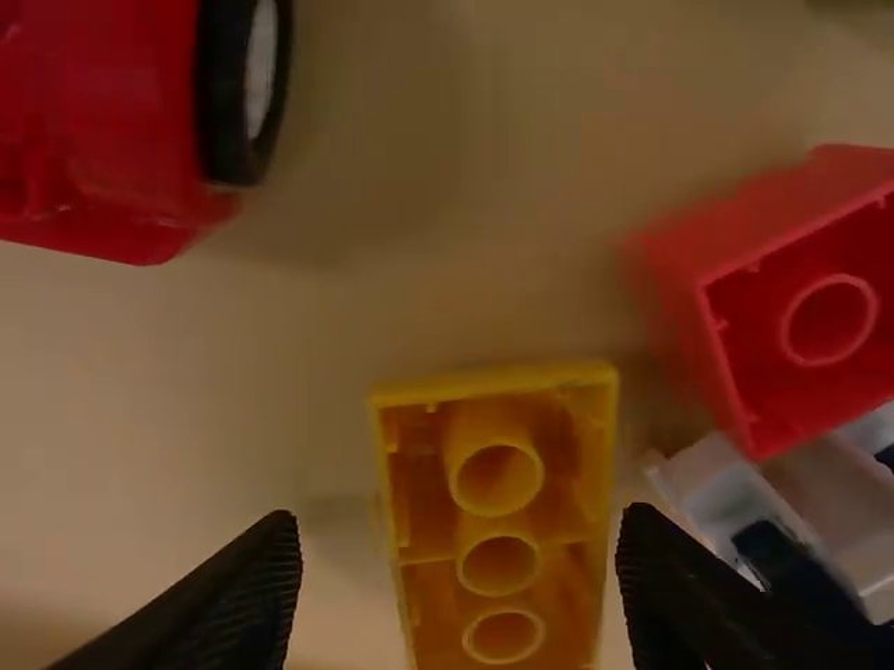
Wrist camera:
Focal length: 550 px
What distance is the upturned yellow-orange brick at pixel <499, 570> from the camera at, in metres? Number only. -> 0.084
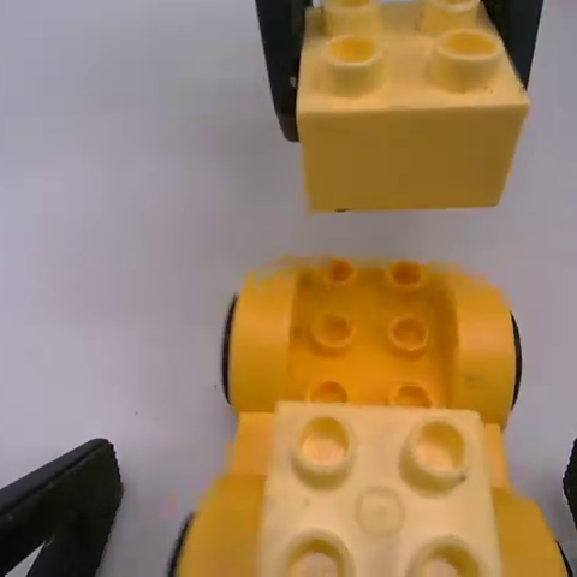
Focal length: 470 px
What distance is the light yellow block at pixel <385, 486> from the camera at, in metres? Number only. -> 0.065
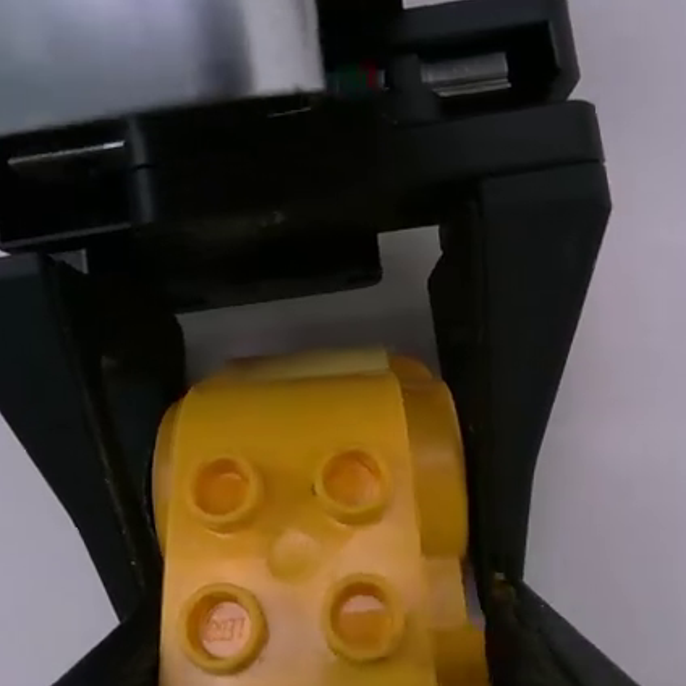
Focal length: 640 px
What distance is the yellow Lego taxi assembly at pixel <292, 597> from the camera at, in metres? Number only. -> 0.079
